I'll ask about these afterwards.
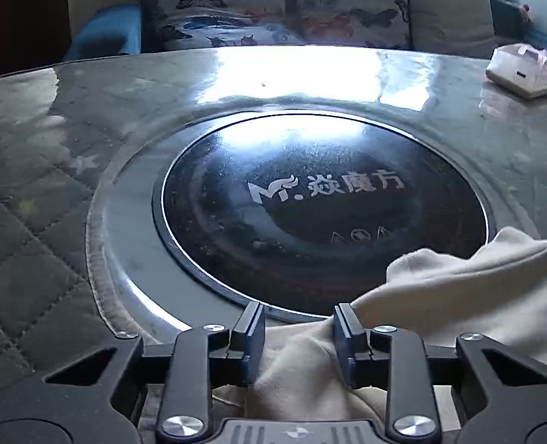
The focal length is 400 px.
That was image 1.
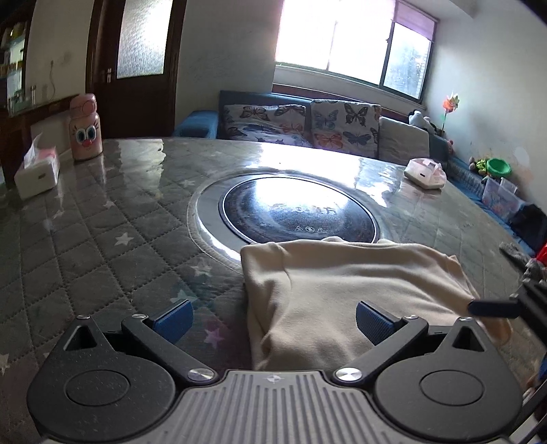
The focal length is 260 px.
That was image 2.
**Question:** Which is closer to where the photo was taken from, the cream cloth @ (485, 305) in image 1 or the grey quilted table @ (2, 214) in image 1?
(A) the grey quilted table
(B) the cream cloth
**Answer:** B

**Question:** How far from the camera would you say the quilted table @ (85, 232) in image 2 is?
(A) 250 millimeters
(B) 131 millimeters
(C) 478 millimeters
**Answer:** A

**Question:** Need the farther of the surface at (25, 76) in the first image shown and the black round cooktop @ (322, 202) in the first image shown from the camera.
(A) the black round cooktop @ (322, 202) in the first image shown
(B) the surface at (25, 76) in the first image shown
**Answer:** B

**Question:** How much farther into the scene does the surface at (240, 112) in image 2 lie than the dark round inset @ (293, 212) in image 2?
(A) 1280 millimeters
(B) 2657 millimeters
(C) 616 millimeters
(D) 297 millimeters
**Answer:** A

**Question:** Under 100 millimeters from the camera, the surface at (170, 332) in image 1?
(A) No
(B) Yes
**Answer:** A

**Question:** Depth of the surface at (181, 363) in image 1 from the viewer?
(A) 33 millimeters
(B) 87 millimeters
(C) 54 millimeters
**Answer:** B

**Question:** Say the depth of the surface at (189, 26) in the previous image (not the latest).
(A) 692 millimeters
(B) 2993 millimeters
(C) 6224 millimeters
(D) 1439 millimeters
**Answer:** D

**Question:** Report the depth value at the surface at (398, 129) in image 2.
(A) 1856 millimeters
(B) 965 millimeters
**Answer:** A

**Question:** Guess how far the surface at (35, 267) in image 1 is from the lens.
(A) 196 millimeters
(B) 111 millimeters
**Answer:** A

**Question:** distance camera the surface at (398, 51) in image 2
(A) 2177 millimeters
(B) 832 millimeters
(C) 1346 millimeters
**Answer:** A

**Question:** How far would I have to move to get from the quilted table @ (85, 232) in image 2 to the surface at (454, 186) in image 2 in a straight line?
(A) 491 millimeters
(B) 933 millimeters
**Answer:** B

